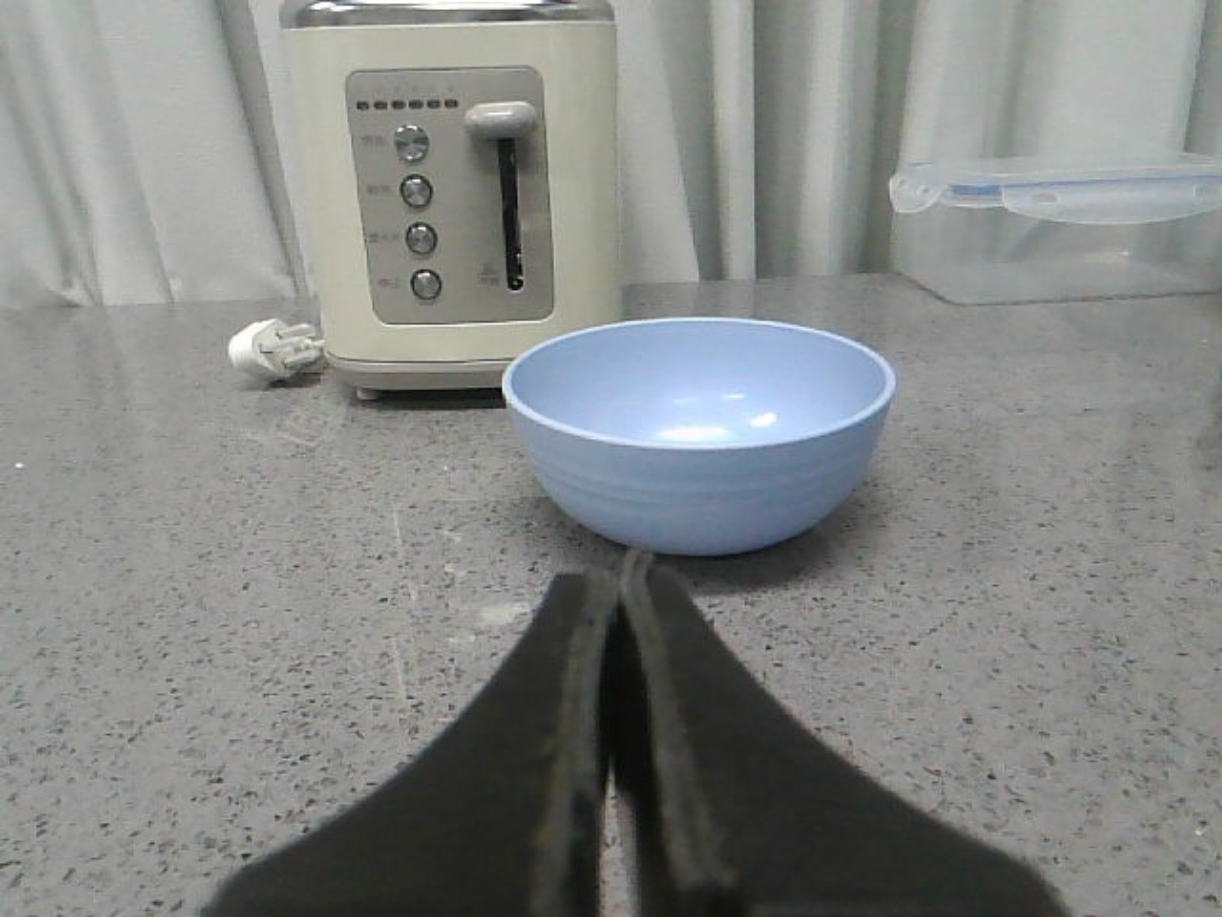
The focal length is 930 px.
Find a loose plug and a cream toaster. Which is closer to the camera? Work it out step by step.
Loose plug: pixel (270, 346), depth: about 47.8 cm
Cream toaster: pixel (457, 191), depth: about 40.8 cm
Compare the depths: 40.8 < 47.8
Closer: cream toaster
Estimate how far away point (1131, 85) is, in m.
0.666
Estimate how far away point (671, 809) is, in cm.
6.9
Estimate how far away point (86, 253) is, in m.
0.671
